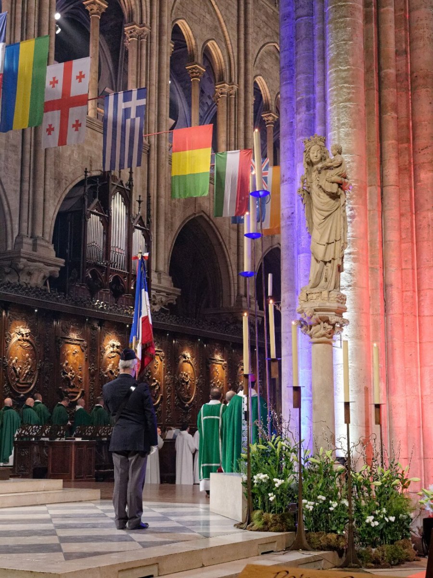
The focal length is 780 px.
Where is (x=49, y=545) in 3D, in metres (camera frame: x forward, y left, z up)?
(5.79, 1.23, -1.90)

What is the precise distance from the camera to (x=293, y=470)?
292 inches

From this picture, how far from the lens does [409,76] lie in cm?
1121

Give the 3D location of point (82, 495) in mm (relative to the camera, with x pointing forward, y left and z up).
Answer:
(9977, 1715, -2629)

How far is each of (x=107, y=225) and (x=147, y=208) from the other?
83.9 inches

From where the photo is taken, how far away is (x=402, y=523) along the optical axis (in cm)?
714

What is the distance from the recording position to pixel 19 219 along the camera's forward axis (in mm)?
18375

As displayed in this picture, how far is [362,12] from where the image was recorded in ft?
35.6

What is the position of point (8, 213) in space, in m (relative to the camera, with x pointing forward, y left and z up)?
(18.17, 4.82, 1.75)

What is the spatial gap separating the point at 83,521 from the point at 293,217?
503cm

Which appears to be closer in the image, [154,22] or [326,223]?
[326,223]

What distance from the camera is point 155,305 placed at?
73.3 ft

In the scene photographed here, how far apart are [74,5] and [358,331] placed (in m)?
20.4

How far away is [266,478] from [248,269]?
209 cm

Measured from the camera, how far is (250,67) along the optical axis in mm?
27688

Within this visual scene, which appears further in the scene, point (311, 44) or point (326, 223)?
point (311, 44)

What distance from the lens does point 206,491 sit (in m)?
11.2

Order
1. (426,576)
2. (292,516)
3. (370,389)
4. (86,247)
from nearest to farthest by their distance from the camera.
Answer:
(426,576) → (292,516) → (370,389) → (86,247)

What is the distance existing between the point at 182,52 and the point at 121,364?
81.2 feet

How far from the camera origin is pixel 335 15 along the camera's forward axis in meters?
10.4

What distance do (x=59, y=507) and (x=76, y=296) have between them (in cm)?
1052

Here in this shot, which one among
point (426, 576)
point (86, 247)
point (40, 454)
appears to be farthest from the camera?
point (86, 247)
